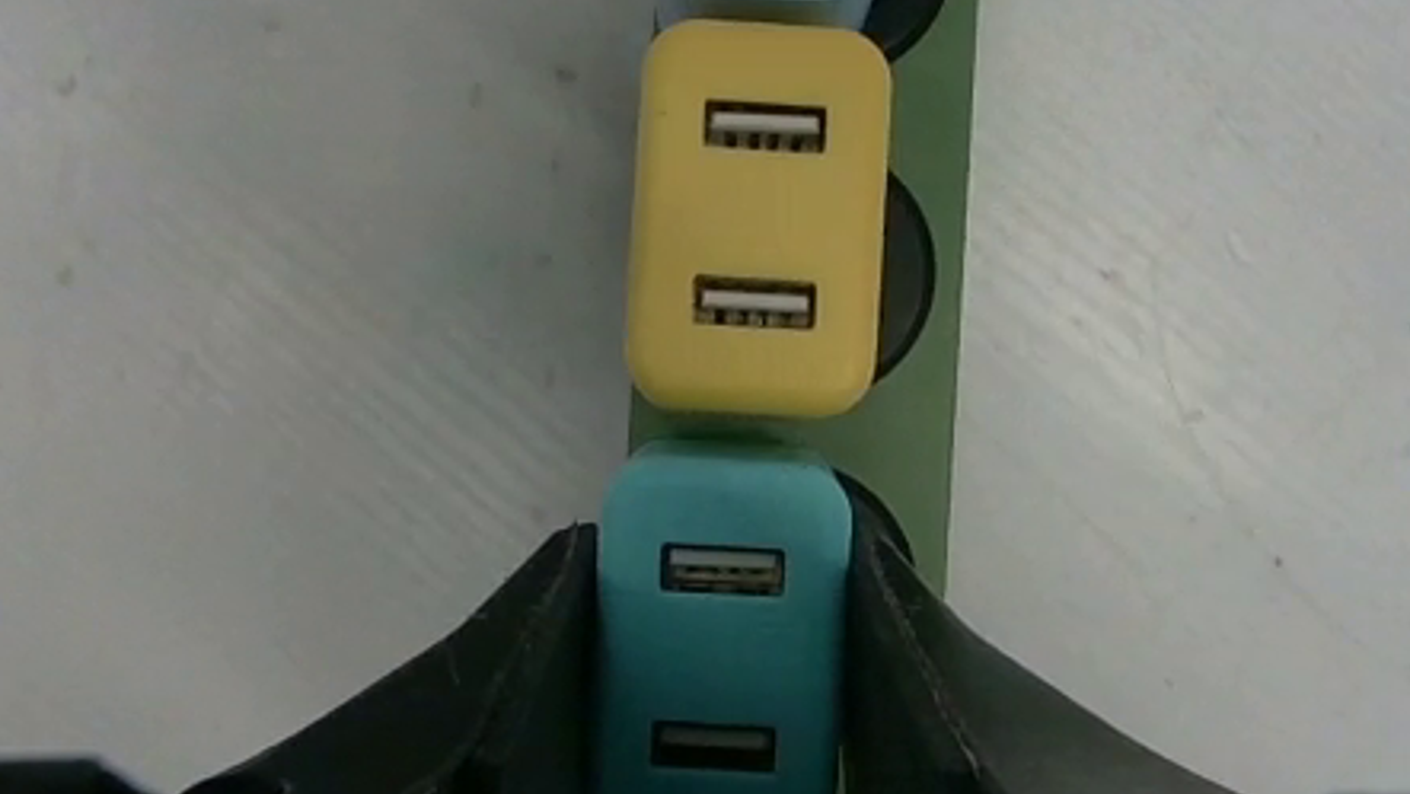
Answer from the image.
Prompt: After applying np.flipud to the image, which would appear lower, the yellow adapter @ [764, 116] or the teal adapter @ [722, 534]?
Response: The yellow adapter

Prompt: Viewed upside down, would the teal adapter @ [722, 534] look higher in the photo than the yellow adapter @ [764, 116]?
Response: Yes

